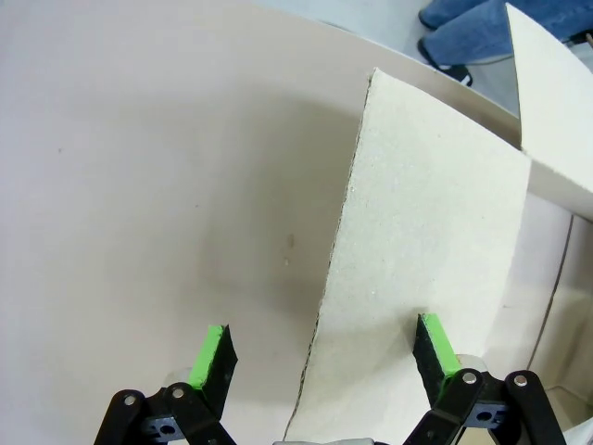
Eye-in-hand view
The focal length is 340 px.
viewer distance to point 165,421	8.7 centimetres
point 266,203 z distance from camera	24.4 centimetres
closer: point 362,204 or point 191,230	point 362,204
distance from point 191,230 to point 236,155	6.3 centimetres
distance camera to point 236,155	23.5 centimetres
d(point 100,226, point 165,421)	18.2 centimetres
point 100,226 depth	22.2 centimetres
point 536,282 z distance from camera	31.0 centimetres
